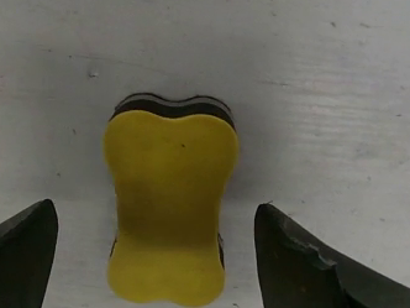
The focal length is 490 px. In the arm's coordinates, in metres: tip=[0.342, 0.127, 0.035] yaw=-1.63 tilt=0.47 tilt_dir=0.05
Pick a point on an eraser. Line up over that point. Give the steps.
Eraser: at (167, 208)
Where the gripper would land: (155, 208)
Offset right in the picture ~ 0.004 m
Offset up in the picture ~ 0.000 m
Picture right, in the arm's axes = (cos(yaw), sin(yaw)) = (cos(-1.63), sin(-1.63)) = (-0.059, -0.998)
Picture up, in the arm's axes = (-sin(yaw), cos(yaw)) = (0.998, -0.059)
Move = offset right * picture right + offset up * picture up = 0.004 * (-0.059, -0.998) + 0.000 * (0.998, -0.059) = (0.000, -0.004) m
Target = tip + move = (0.342, 0.127) + (0.000, -0.004) = (0.342, 0.123) m
Length of the move = sqrt(0.000**2 + (-0.004)**2) = 0.004 m
Lined up to begin with (within 0.02 m)? 0.004 < 0.02, so yes
